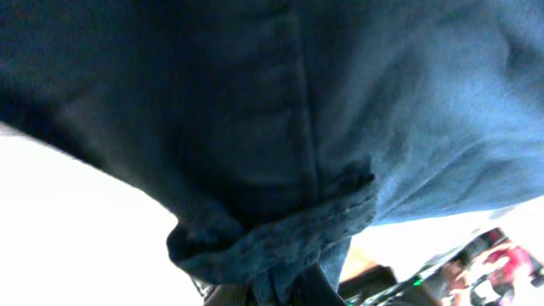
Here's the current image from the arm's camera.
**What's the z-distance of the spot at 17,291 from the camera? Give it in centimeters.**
11.6cm

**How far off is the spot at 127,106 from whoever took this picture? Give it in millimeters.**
77mm

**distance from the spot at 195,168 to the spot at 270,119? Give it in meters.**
0.031m

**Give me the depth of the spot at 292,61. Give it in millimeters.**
90mm

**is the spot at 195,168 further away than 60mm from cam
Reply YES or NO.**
YES

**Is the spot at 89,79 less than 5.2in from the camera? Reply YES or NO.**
YES

